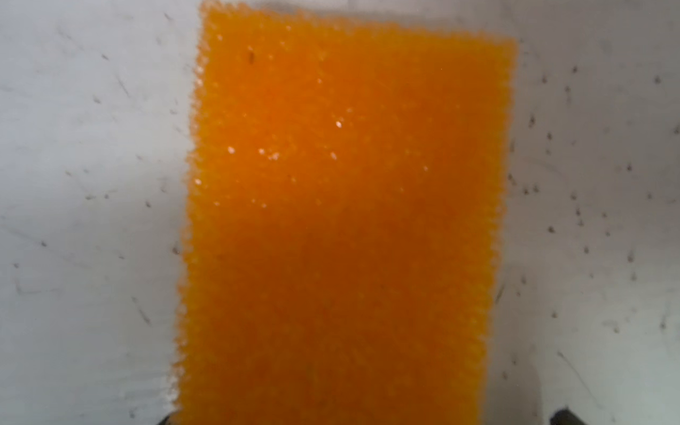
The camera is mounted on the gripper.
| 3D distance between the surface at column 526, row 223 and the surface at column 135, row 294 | 0.11m. |
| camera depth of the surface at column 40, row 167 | 0.10m. |
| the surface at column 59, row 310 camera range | 0.10m. |
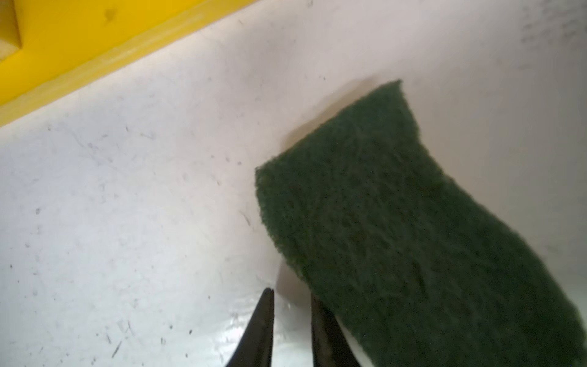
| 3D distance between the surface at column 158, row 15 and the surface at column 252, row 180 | 0.09m. |
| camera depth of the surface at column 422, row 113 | 0.09m. |
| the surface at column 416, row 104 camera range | 0.09m. |
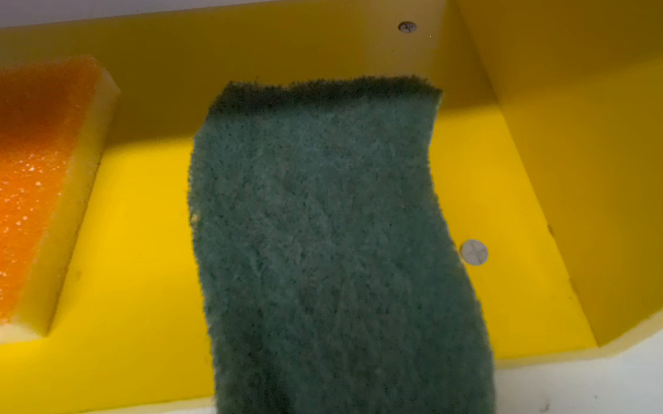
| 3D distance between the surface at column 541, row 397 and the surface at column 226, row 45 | 0.20m. |
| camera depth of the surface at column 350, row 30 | 0.22m. |
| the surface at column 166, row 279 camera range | 0.15m. |
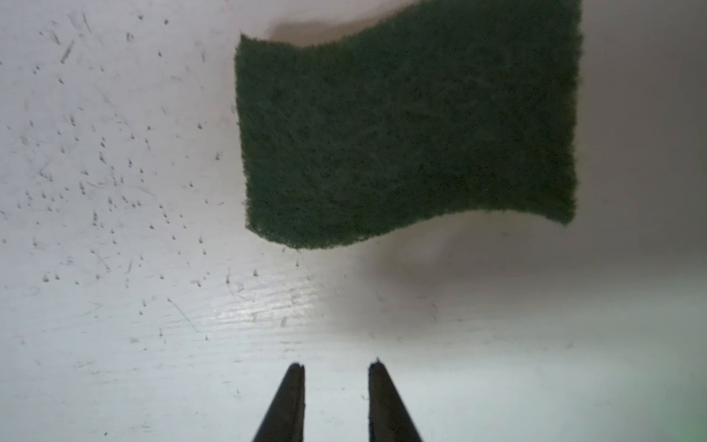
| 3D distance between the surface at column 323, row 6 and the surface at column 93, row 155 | 0.12m. |
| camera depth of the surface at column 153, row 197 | 0.14m. |
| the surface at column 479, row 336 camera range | 0.14m. |
